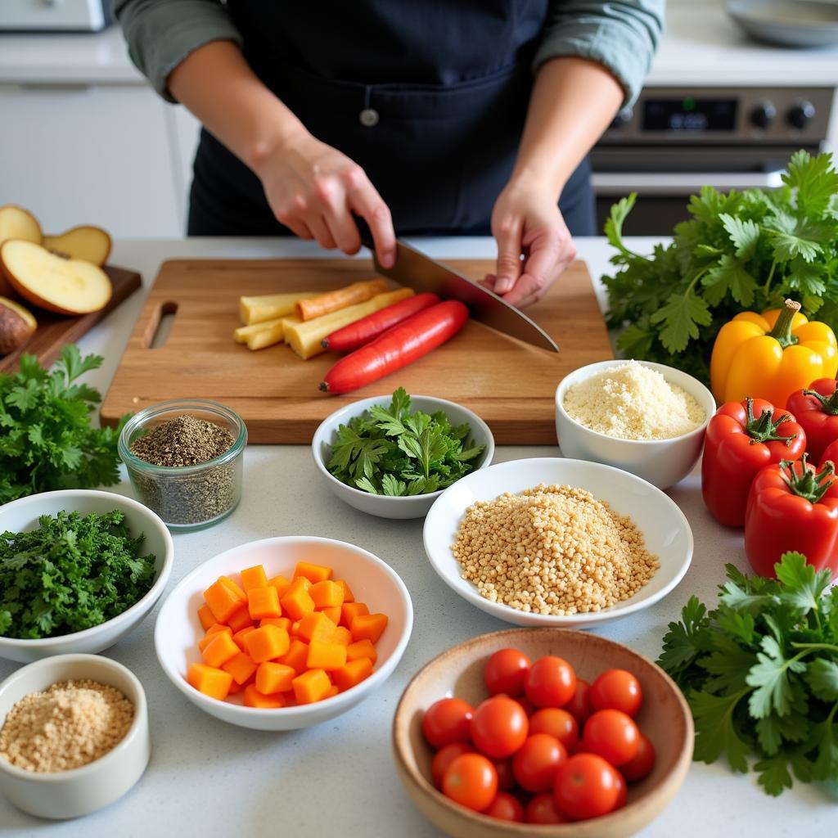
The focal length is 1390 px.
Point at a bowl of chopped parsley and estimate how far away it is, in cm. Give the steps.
Pixel: (398, 451)
Edges: (315, 462), (493, 439)
Size in pixels = √((493 − 315)² + (462 − 439)²) = 179 px
True size ≈ 13.4 cm
Depth = focal length × true size / size in pixels = 1390 × 13.4 / 179 = 104.1 cm
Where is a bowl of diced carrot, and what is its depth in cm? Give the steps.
Pixel: (285, 631)
Edges: (157, 654), (411, 608)
Size in pixels = √((411 − 157)² + (654 − 608)²) = 258 px
True size ≈ 16.8 cm
Depth = focal length × true size / size in pixels = 1390 × 16.8 / 258 = 90.5 cm
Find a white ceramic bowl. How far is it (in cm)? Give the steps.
Pixel: (601, 487)
Edges: (425, 522), (690, 537)
Size in pixels = √((690 − 425)² + (537 − 522)²) = 265 px
True size ≈ 19.0 cm
Depth = focal length × true size / size in pixels = 1390 × 19.0 / 265 = 99.7 cm
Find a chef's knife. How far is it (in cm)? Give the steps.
Pixel: (458, 289)
Edges: (361, 237), (557, 346)
Size in pixels = √((557 − 361)² + (346 − 237)²) = 224 px
True size ≈ 19.9 cm
Depth = focal length × true size / size in pixels = 1390 × 19.9 / 224 = 123.5 cm
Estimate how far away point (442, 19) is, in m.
1.280
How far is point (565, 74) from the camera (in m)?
1.301
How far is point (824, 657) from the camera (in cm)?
86.5
